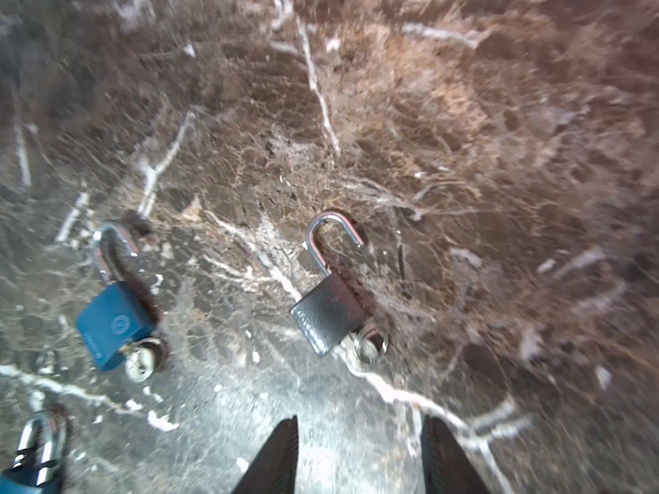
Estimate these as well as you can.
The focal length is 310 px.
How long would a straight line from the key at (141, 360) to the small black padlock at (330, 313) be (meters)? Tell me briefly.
Roughly 0.121 meters in a straight line.
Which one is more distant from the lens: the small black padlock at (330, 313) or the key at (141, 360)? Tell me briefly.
The farther one is the key.
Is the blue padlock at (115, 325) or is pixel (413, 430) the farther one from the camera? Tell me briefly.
My answer is the blue padlock at (115, 325).
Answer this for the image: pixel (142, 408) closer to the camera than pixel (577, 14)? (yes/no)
no
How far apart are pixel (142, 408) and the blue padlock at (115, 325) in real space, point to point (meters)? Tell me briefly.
Straight line: 0.050 meters.
